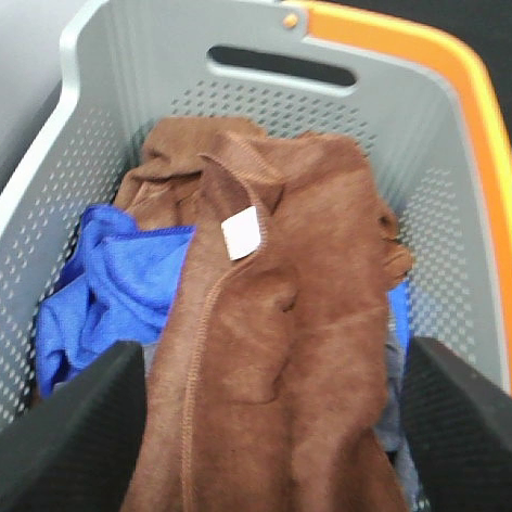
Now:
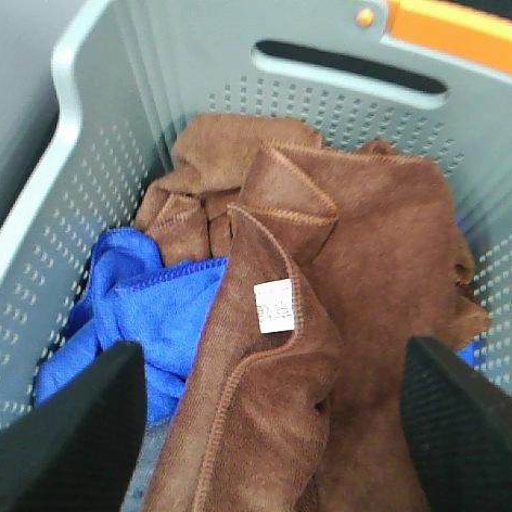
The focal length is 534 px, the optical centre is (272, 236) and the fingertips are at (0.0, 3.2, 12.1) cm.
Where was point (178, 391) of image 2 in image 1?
[162, 320]
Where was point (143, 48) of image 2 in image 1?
[122, 53]
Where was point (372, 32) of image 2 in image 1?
[296, 33]
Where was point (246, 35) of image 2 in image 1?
[202, 42]
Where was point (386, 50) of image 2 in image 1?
[307, 48]
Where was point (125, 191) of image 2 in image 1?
[104, 177]
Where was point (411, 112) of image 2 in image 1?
[332, 101]
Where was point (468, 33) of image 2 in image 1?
[364, 27]
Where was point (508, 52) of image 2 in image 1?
[393, 40]
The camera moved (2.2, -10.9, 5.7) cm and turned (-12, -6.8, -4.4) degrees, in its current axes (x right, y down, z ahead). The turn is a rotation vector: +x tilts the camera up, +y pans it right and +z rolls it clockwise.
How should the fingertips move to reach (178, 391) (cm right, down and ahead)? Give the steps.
In image 1: (162, 320)
Lens distortion: small
With the camera's turn undone = (162, 320) rotated by (12, 6.8, 4.4) degrees = (226, 201)
Shift in y = 201 − 391 = -190 px
Pixels from centre = 201 − 236 = -35 px
Depth = (focal length × move down − pixels from centre × move ahead) / shift = (534 × (-10.9) − (-35) × 5.7) / (-190) = (-5820.6 − (-199.5)) / (-190) = -5621.1 / (-190) = 29.6 cm
Right of the camera = (x − centre x) × depth / focal length = (178 − 272) × 29.6 / 534 = -5.2 cm
Down from the camera = (y − centre y) × depth / focal length = (391 − 236) × 29.6 / 534 = 8.6 cm
Offset = (right, down, depth) − fingertips = (-5.2, 8.6, 29.6) − (0.0, 3.2, 12.1) = (-5.2, 5.4, 17.5) cm
Would closing now pinch that exact spot? no
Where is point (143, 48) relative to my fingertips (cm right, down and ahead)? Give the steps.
In image 1: (122, 53)
Lens distortion: small
With the camera's turn undone = (122, 53) rotated by (12, 6.8, 4.4) degrees = (197, -87)
Shift in y = -87 − 48 = -135 px
Pixels from centre = -87 − 236 = -323 px
Depth = (focal length × move down − pixels from centre × move ahead) / shift = (534 × (-10.9) − (-323) × 5.7) / (-135) = (-5820.6 − (-1841.1)) / (-135) = -3979.5 / (-135) = 29.5 cm
Right of the camera = (x − centre x) × depth / focal length = (143 − 272) × 29.5 / 534 = -7.1 cm
Down from the camera = (y − centre y) × depth / focal length = (48 − 236) × 29.5 / 534 = -10.4 cm
Offset = (right, down, depth) − fingertips = (-7.1, -10.4, 29.5) − (0.0, 3.2, 12.1) = (-7.1, -13.6, 17.4) cm
Would closing now pinch that exact spot? no
